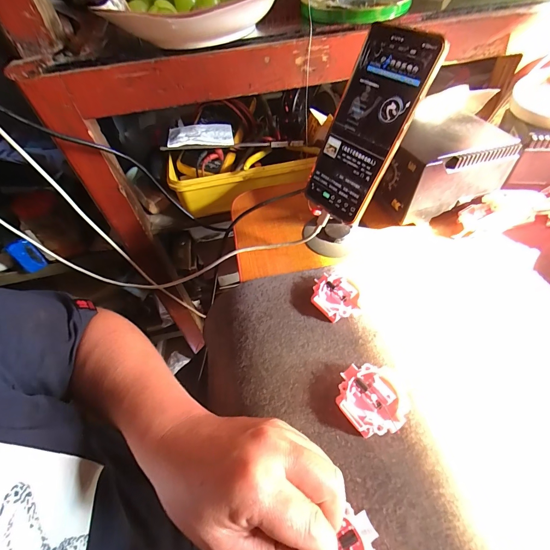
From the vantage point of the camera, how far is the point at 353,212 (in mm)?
315

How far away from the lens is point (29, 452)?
0.200 meters

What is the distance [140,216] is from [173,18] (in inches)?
11.05

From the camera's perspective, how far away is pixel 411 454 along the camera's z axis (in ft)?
0.758

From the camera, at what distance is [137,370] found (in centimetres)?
27.2

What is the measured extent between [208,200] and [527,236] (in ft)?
1.424

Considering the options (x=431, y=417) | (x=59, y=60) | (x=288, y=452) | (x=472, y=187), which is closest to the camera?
(x=288, y=452)

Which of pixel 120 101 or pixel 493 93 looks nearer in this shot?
pixel 120 101

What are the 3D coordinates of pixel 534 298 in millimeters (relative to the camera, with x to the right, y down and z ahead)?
(264, 24, 312)

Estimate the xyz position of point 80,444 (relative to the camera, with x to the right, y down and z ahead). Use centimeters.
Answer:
(-15.4, 13.4, 24.3)

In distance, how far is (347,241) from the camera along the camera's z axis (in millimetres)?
379

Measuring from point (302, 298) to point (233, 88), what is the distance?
10.20 inches

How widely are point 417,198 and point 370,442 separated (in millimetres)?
259

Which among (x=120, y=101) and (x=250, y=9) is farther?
(x=120, y=101)

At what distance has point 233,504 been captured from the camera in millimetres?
163

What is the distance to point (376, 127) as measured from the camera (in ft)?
0.932

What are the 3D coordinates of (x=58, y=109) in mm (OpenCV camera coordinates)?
(-241, -185, 343)

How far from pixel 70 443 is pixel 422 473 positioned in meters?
0.263

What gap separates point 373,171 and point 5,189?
0.754 metres

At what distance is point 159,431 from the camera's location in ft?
0.715

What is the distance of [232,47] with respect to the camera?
1.104 ft

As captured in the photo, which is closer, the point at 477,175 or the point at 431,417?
the point at 431,417

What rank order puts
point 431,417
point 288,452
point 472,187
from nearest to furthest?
point 288,452 < point 431,417 < point 472,187
